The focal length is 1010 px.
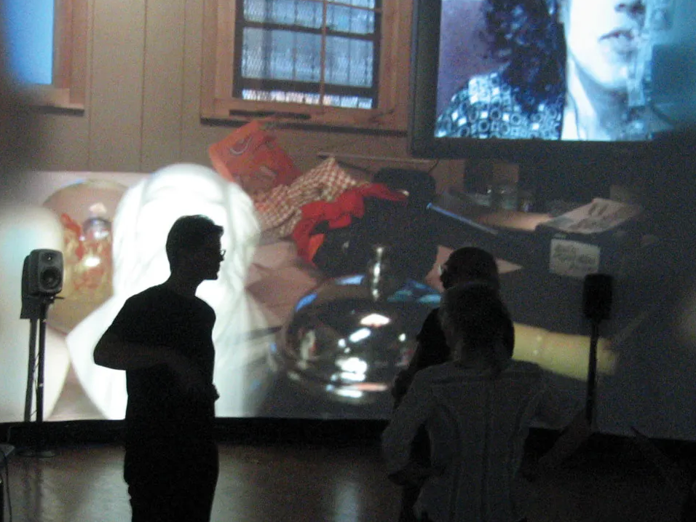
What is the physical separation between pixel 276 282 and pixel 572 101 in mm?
2285

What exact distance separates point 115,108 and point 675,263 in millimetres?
3769

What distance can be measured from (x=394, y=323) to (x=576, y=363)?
123cm

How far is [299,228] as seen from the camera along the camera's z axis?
22.4 feet

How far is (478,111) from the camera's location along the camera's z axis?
675 cm

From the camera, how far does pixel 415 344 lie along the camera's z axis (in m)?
6.60

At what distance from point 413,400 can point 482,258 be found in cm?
79

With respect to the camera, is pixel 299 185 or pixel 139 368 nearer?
pixel 139 368

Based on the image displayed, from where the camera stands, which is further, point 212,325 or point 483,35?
point 483,35

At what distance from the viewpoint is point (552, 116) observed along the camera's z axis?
666 centimetres

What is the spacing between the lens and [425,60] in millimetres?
6818

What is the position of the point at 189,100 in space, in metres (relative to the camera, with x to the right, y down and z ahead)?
(-1.04, -1.05, 6.62)

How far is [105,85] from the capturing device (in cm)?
640

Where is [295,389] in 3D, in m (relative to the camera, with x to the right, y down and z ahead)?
(-0.35, 0.86, 6.77)

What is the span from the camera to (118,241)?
6494mm

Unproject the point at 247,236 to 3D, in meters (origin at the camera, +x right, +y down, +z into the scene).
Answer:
(-0.66, -0.16, 6.69)

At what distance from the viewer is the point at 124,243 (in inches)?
256

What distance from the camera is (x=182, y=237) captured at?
2605mm

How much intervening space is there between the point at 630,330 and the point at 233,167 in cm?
284

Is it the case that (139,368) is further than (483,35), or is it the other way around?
(483,35)

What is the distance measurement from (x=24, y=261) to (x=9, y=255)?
250 millimetres
